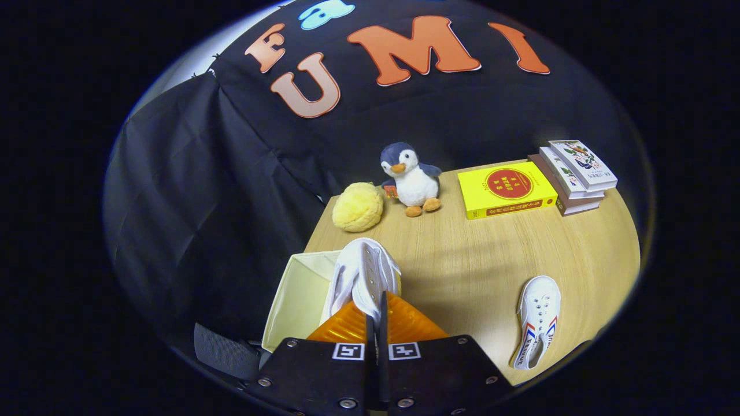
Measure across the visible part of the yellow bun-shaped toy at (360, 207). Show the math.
Physical size ~ 14.0 cm
Opposite edges: (334, 207), (383, 207)
Size in pixels = 383 - 334 = 49 px
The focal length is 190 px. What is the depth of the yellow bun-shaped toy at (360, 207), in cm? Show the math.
Depth = focal length * physical size / size in pixels = 190 * 14.0 / 49 = 54.3 cm
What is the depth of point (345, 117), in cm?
66.8
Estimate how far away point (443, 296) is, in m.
0.335
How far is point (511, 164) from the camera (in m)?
0.455
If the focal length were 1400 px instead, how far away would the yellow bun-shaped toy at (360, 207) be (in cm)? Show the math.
Depth = focal length * physical size / size in pixels = 1400 * 14.0 / 49 = 400.0 cm
